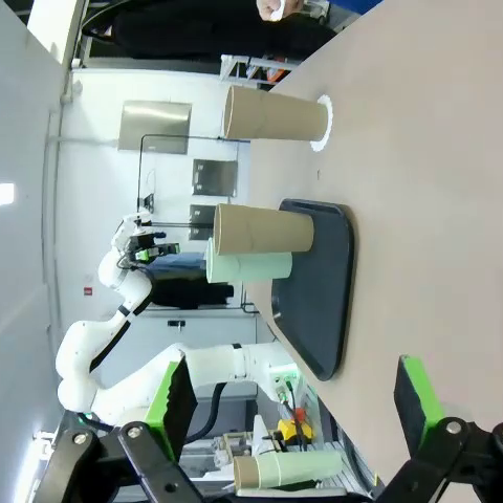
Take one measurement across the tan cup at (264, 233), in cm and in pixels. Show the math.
Actual span: about 7.1 cm
Edges: (264, 209), (264, 253)
Span in pixels = 253 - 209 = 44 px
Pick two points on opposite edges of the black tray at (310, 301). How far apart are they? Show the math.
Actual span: about 26.0 cm
Edges: (304, 361), (320, 203)
Span in pixels = sqrt((320 - 304)^2 + (361 - 203)^2) = 159 px
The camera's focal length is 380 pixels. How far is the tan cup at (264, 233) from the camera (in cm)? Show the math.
Depth = focal length * actual span / span in pixels = 380 * 7.1 / 44 = 61.3 cm
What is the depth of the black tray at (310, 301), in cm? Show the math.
Depth = focal length * actual span / span in pixels = 380 * 26.0 / 159 = 62.1 cm
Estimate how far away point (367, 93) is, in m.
0.456
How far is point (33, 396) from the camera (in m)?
3.114
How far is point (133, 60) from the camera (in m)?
3.623
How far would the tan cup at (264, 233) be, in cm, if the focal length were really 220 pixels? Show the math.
Depth = focal length * actual span / span in pixels = 220 * 7.1 / 44 = 35.5 cm
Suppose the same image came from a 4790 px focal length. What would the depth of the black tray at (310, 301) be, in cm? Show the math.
Depth = focal length * actual span / span in pixels = 4790 * 26.0 / 159 = 783.3 cm
